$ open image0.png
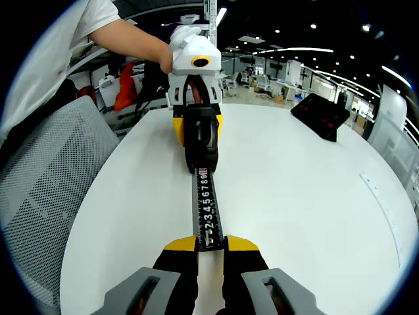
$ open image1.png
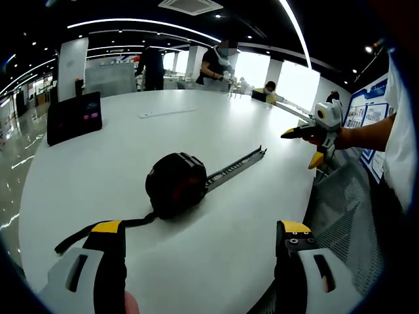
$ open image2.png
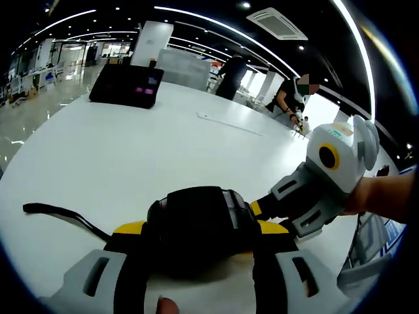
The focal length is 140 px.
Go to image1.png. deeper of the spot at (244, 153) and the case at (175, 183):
the spot at (244, 153)
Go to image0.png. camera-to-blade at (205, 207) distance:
136 mm
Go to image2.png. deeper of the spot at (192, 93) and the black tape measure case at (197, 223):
the spot at (192, 93)
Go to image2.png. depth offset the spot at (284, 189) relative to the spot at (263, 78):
-5063 mm
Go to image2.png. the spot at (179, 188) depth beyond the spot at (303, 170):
51 mm
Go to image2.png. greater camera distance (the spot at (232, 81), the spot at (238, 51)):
the spot at (238, 51)
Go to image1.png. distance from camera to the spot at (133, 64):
913 mm
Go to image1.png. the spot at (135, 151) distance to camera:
307 mm
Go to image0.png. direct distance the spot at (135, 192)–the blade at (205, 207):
104 mm
